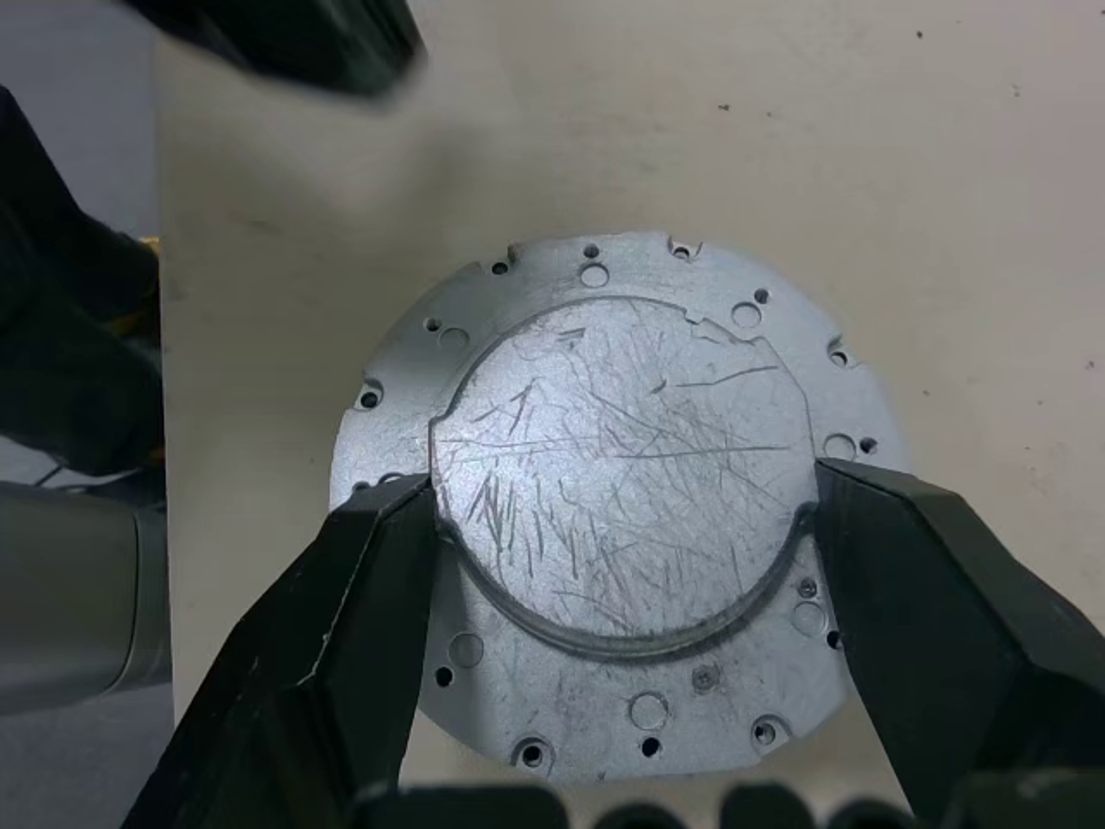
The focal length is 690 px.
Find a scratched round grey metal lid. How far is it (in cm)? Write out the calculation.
Location: (625, 499)
Edge pixels: (335, 439), (822, 562)
Size in pixels = √((822 - 335)² + (562 - 439)²) = 502 px
Real size ≈ 7.4 cm
Distance = focal length × real size / size in pixels = 690 × 7.4 / 502 = 10.2 cm
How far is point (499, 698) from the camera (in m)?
0.090
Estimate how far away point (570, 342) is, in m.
0.105
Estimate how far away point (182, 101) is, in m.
0.165
